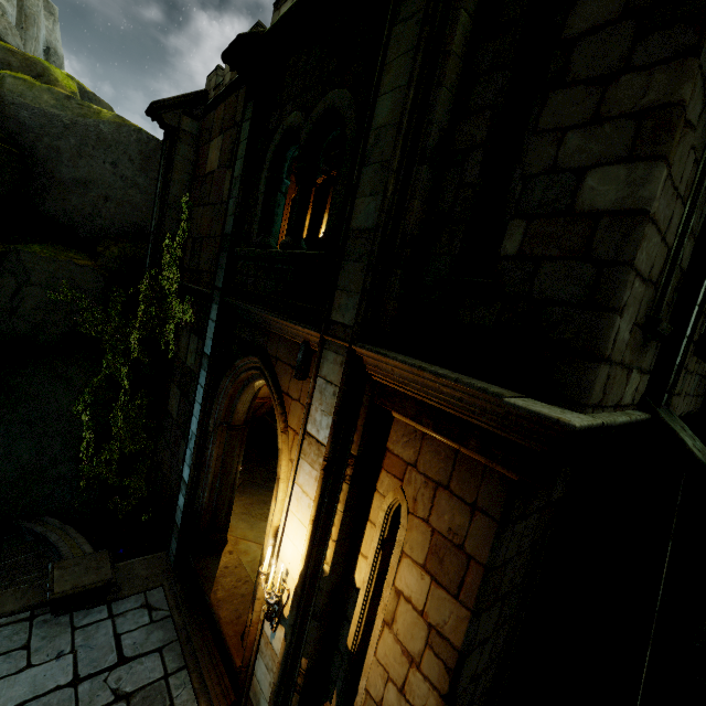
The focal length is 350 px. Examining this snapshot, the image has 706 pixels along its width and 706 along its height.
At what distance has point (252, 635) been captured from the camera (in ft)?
15.7

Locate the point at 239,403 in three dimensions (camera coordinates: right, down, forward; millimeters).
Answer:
(-2026, 899, 6324)

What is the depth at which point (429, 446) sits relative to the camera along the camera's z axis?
10.6 feet

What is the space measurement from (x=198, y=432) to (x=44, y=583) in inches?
142

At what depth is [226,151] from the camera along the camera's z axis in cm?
754

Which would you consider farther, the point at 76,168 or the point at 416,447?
the point at 76,168

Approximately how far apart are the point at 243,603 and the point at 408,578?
392cm

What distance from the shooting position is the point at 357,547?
3830 mm

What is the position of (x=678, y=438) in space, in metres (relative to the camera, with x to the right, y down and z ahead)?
(2.83, 0.74, 3.07)

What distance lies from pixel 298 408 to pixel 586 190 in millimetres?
3609

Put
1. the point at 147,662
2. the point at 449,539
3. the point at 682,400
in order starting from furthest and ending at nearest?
the point at 147,662 > the point at 682,400 > the point at 449,539

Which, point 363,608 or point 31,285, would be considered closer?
point 363,608

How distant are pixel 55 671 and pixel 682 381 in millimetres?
8919

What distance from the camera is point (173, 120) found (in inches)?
348

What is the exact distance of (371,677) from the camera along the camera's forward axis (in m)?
3.54

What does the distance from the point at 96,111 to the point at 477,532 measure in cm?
1414

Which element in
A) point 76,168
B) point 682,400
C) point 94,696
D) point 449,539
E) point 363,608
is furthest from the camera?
point 76,168

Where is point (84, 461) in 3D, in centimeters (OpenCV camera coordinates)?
(-709, 287, 931)

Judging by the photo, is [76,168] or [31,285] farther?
[76,168]

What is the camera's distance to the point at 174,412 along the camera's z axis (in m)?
8.78

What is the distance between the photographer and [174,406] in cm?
882

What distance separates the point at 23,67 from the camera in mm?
10430

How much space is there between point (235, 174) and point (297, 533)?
19.6 ft
